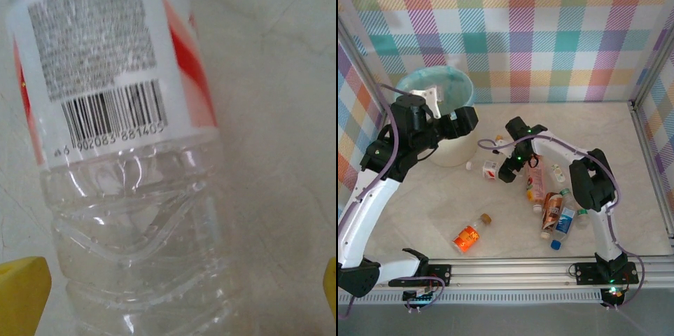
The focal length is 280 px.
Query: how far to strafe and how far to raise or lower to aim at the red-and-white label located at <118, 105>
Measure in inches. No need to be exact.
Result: 1 inch left / 2 inches up
